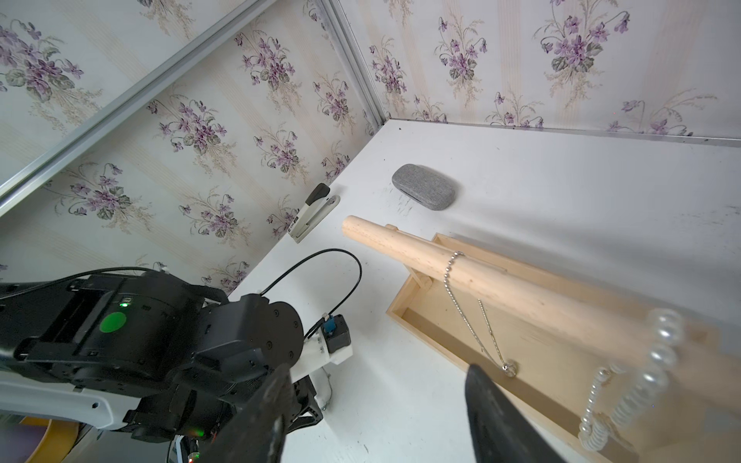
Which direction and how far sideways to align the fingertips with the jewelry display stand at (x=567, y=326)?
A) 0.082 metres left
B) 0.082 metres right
B
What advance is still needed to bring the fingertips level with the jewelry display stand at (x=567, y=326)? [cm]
2.0 centimetres
